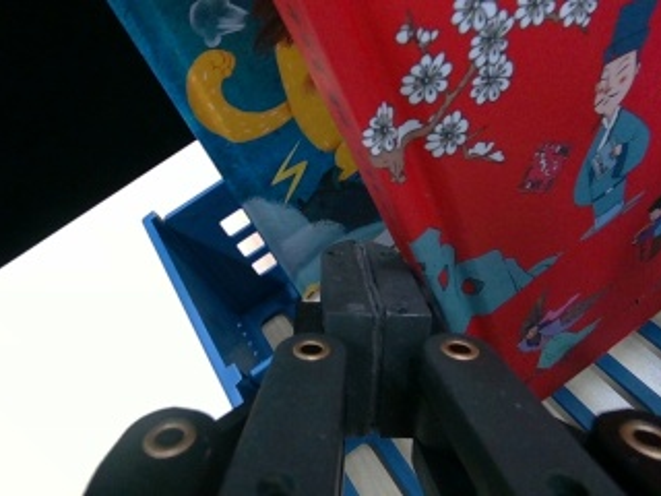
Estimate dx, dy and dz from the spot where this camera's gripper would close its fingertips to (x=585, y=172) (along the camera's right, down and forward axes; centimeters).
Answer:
(5.8, -2.5, 0.1)

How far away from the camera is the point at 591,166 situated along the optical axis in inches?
4.46

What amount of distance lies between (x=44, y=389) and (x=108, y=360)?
0.043 meters

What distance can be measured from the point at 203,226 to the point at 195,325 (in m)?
0.064

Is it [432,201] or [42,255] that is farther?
[42,255]

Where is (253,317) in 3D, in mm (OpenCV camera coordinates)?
(-42, 38, 243)

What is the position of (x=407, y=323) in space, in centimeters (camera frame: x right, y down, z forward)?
(1.3, 1.3, 7.8)

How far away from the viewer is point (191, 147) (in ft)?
1.156

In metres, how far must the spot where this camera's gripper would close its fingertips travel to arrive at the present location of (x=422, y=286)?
0.025

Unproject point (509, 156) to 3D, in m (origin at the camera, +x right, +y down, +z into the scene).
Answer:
(0.039, -0.020, 0.099)

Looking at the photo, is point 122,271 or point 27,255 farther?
point 27,255

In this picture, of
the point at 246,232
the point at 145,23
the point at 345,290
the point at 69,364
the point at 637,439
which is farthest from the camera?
the point at 69,364

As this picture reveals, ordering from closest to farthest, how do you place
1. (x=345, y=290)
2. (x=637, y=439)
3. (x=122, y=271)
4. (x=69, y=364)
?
(x=637, y=439), (x=345, y=290), (x=69, y=364), (x=122, y=271)

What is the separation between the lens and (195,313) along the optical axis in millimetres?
143

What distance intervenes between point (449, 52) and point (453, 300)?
0.179ft

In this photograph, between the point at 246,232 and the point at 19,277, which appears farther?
the point at 19,277

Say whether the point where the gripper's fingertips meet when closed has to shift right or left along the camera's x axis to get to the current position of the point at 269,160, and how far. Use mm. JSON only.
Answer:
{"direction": "left", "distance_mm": 29}

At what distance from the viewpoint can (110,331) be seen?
271 mm

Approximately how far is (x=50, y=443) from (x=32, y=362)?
0.197 feet

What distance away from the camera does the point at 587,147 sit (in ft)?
0.357

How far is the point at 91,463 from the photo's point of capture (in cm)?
22.6

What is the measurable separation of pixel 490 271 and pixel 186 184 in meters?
0.263

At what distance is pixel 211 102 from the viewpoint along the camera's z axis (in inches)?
5.89

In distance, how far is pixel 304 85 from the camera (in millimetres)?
160

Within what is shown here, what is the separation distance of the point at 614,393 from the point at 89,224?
342 mm

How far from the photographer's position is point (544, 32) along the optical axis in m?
0.086

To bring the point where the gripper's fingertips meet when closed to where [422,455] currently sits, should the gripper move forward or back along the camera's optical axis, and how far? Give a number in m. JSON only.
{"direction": "back", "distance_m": 0.039}
